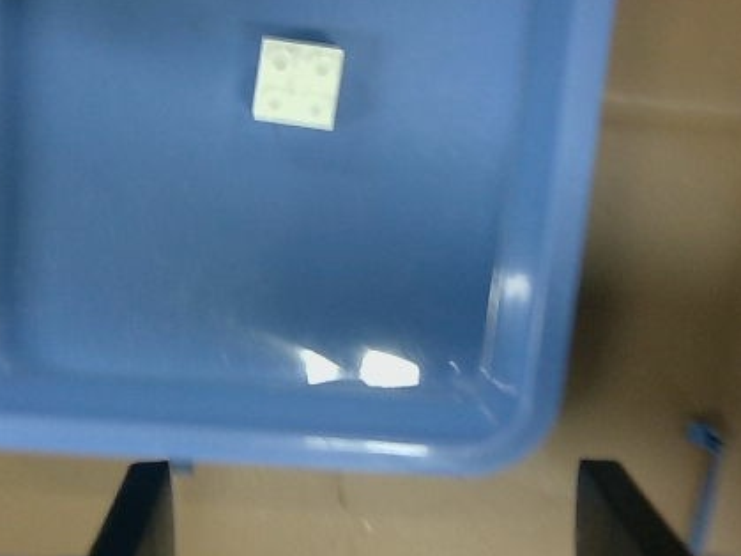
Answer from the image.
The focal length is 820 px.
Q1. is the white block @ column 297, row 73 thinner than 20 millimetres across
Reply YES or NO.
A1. NO.

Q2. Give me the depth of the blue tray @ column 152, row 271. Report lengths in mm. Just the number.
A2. 374

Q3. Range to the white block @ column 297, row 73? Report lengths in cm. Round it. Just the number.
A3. 35

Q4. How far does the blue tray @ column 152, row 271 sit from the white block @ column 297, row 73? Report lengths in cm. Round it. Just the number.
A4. 11

